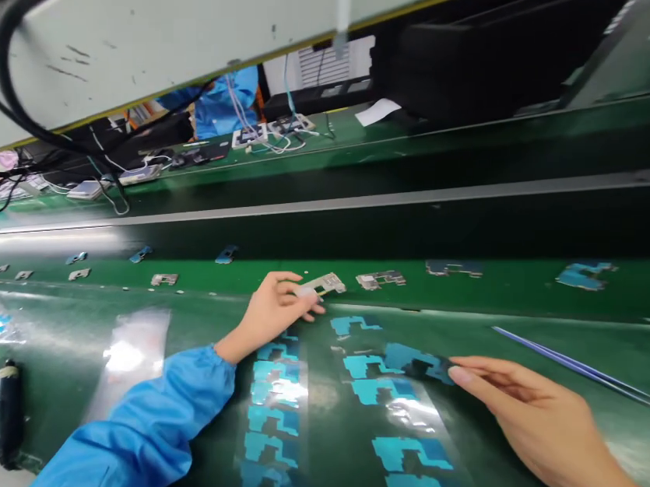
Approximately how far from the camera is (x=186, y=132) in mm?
1432

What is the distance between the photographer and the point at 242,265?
524mm

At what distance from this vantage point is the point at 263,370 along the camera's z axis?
0.35 m

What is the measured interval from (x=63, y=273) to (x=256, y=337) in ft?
2.32

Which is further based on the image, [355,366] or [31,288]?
[31,288]

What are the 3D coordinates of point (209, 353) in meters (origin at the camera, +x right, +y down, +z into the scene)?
(-0.149, 0.198, 0.296)

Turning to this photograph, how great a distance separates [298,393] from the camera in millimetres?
334

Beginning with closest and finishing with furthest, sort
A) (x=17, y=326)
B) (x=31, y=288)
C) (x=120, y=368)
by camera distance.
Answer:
(x=120, y=368), (x=17, y=326), (x=31, y=288)

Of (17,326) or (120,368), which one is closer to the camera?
(120,368)

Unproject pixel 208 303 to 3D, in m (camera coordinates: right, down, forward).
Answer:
(-0.217, 0.156, 0.434)

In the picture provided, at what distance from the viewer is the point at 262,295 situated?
0.34 metres

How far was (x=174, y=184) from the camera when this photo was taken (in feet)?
2.89

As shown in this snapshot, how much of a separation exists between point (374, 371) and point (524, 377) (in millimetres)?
140

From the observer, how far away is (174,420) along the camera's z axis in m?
0.23

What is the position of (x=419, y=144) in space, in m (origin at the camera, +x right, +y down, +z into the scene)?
(0.224, -0.341, 0.803)

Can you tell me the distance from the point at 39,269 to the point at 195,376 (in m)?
0.81

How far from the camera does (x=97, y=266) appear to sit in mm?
539

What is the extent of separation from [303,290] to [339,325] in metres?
0.10

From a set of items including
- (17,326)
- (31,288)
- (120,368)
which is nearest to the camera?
(120,368)

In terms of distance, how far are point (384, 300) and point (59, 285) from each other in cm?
80.7

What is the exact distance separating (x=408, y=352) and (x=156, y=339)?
398mm

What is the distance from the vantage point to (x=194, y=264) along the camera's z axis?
52.5 cm
